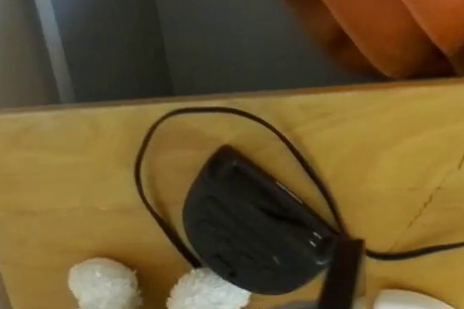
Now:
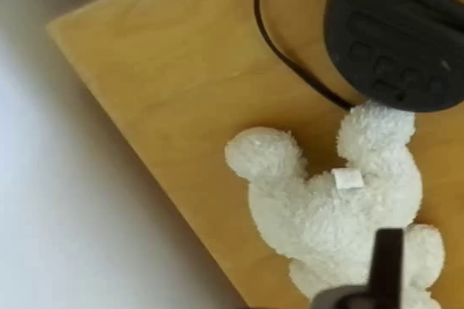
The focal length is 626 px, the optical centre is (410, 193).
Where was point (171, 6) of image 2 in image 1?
[66, 138]
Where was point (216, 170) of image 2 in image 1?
[58, 285]
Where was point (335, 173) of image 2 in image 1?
out of view
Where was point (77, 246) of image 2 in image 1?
out of view
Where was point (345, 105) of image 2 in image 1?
[193, 262]
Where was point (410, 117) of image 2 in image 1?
[244, 291]
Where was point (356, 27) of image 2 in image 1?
[208, 208]
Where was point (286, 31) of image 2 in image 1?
[161, 187]
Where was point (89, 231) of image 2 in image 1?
out of view
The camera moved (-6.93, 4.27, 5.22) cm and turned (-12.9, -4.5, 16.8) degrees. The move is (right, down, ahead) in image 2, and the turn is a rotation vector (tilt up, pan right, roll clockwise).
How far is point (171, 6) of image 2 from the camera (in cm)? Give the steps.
Same point in image 1: (66, 138)
Lens distortion: small
Without the rotation = (66, 138) rotated by (12.9, 4.5, -16.8) degrees = (97, 94)
Parallax in y = 94 - 6 = 88 px
Pixels from centre = 94 - 193 = -99 px
Depth = (focal length · move down - pixels from centre · move ahead) / parallax = (626 · 4.27 - (-99) · 5.22) / 88 = (2673.02 - (-516.78)) / 88 = 3189.8 / 88 = 36.2 cm
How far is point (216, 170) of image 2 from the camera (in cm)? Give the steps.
Same point in image 1: (58, 285)
Lens distortion: small
Without the rotation = (58, 285) rotated by (12.9, 4.5, -16.8) degrees = (146, 229)
Parallax in x = 146 - 216 = -70 px
Pixels from centre = 146 - 410 = -264 px
Depth = (focal length · move right - pixels from centre · move ahead) / parallax = (626 · (-6.93) - (-264) · 5.22) / (-70) = (-4338.18 - (-1378.08)) / (-70) = -2960.1 / (-70) = 42.3 cm
